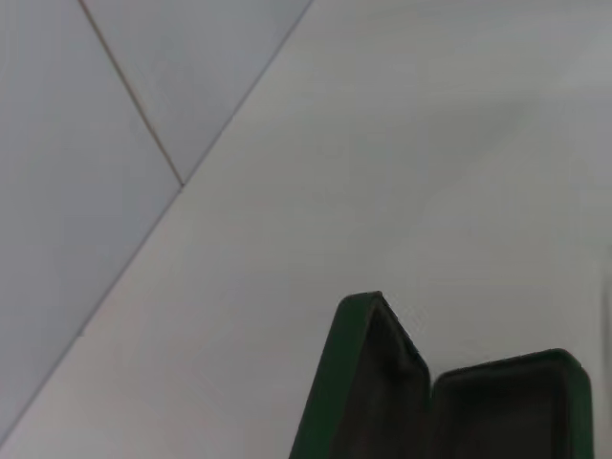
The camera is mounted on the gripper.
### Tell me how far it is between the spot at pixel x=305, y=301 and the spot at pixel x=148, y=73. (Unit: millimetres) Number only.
204

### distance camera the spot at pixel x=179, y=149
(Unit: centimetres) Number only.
44.9

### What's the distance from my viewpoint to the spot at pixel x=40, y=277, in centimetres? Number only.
35.4

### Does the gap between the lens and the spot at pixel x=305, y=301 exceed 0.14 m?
yes

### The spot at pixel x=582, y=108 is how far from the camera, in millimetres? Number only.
390

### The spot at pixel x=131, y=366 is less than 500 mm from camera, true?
yes

